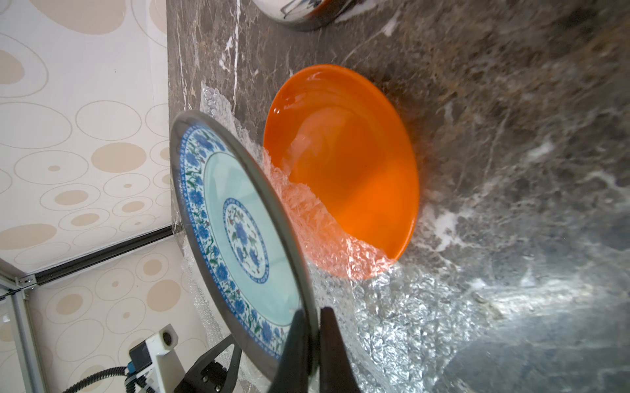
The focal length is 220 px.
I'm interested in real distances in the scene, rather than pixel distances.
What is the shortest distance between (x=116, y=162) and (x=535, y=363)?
763mm

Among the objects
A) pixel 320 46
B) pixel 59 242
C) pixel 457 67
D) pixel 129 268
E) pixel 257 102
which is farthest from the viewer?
pixel 129 268

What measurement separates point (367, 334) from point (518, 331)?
121 millimetres

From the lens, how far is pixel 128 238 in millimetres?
832

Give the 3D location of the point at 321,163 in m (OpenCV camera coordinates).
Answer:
(0.006, -0.023, 0.179)

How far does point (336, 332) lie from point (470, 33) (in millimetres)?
132

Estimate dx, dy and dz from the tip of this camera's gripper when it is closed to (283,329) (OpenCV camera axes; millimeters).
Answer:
(-17, 19, 28)

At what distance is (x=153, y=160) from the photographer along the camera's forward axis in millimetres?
606

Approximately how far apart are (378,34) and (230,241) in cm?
14.9

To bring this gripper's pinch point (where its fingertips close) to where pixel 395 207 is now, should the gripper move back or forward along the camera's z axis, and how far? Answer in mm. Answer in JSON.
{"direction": "forward", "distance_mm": 40}

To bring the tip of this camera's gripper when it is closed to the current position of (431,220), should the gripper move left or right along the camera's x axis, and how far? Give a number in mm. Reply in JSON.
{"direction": "right", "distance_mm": 72}

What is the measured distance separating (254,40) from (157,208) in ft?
2.573

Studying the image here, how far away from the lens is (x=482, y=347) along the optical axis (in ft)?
0.449

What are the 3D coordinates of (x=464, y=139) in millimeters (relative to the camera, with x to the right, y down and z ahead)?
(77, -26, 113)

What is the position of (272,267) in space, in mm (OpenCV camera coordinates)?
(-22, 37, 120)

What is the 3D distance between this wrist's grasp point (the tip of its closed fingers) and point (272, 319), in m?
0.046

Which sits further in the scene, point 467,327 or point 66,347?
point 66,347

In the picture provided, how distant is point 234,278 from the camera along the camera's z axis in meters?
0.152

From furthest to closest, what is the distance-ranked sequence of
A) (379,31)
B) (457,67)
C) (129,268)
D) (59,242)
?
1. (129,268)
2. (59,242)
3. (379,31)
4. (457,67)

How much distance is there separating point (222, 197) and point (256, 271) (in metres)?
0.046

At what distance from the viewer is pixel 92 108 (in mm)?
427

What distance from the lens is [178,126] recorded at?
0.404ft

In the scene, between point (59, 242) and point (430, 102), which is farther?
point (59, 242)

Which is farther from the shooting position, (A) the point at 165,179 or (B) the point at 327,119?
(A) the point at 165,179

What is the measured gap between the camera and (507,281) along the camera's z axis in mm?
117

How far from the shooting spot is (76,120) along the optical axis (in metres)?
0.429

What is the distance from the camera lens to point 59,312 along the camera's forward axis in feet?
2.256
